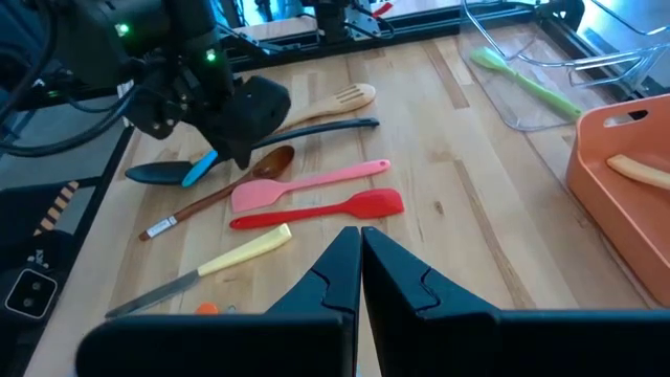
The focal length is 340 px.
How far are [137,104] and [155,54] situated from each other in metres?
0.05

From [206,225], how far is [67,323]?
0.570ft

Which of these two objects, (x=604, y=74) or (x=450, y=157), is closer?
(x=450, y=157)

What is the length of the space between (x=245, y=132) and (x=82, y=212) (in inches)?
12.79

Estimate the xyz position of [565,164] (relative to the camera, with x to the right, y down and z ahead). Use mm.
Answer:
(278, -26, 404)

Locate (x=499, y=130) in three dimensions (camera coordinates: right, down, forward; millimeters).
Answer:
(223, -76, 455)

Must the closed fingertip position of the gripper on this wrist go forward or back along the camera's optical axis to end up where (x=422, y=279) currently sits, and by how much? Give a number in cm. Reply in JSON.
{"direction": "back", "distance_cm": 3.7}

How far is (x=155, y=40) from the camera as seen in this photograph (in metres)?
0.27

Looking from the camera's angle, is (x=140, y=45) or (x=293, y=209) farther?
(x=293, y=209)

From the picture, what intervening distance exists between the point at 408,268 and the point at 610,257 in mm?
361

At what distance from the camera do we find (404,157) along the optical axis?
0.45m

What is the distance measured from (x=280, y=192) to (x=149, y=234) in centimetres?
16.9

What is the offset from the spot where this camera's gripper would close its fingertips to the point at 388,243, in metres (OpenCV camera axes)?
(0.004, -0.003, -0.017)

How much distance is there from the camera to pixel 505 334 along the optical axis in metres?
0.04

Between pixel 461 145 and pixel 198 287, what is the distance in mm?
364

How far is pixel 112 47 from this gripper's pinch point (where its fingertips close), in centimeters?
23.6

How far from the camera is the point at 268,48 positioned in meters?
0.64

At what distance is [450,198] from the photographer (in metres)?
0.40

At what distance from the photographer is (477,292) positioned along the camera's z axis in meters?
0.33

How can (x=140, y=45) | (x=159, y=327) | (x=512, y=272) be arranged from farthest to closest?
(x=512, y=272)
(x=140, y=45)
(x=159, y=327)

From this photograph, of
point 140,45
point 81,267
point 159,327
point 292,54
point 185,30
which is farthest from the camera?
point 292,54

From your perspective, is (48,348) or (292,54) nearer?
(48,348)

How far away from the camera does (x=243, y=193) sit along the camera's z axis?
43.8cm

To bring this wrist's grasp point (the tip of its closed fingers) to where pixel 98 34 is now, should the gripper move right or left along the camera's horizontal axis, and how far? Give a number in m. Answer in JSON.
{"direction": "left", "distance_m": 0.169}

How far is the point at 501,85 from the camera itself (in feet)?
1.68

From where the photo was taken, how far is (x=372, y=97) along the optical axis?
530 mm

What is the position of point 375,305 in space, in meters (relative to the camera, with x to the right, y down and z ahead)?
(0.011, 0.031, 0.088)
